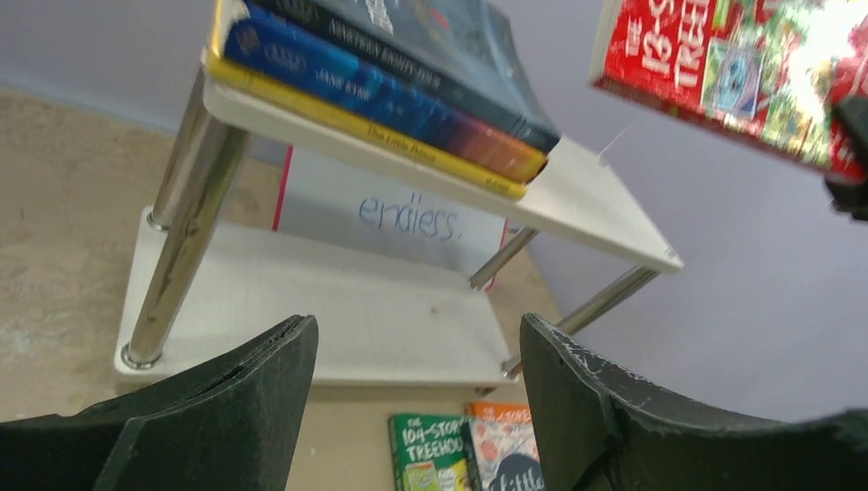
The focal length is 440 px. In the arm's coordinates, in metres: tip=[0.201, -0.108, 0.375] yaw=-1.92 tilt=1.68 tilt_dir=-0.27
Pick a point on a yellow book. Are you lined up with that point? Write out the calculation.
Yellow book: at (275, 92)
Spot straight below the gripper: below the image
Gap right in the image ≈ -0.081 m
Gap up in the image ≈ 0.116 m
Image right, in the arm's axes = (cos(yaw), sin(yaw)) = (cos(-1.92), sin(-1.92)) = (-0.342, -0.940)
Image up, in the arm's axes = (-sin(yaw), cos(yaw)) = (0.940, -0.342)
Move = gap right * image right + gap up * image up = -0.081 * (-0.342, -0.940) + 0.116 * (0.940, -0.342) = (0.137, 0.036) m
New position = tip + move = (0.201, -0.108) + (0.137, 0.036) = (0.338, -0.072) m
Length of the move = sqrt(0.137^2 + 0.036^2) = 0.142 m
Lined up (within 0.02 m)? 0.142 >= 0.02, so no
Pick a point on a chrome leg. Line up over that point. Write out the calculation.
Chrome leg: at (640, 275)
Spot straight below the gripper: below the image
Gap right in the image ≈ 0.327 m
Gap up in the image ≈ 0.269 m
Image right, in the arm's axes = (cos(yaw), sin(yaw)) = (cos(-1.92), sin(-1.92)) = (-0.342, -0.940)
Image up, in the arm's axes = (-sin(yaw), cos(yaw)) = (0.940, -0.342)
Move = gap right * image right + gap up * image up = 0.327 * (-0.342, -0.940) + 0.269 * (0.940, -0.342) = (0.141, -0.399) m
New position = tip + move = (0.201, -0.108) + (0.141, -0.399) = (0.342, -0.507) m
Length of the move = sqrt(0.141^2 + (-0.399)^2) = 0.423 m
Already lined up (within 0.02 m)? 0.423 >= 0.02, so no
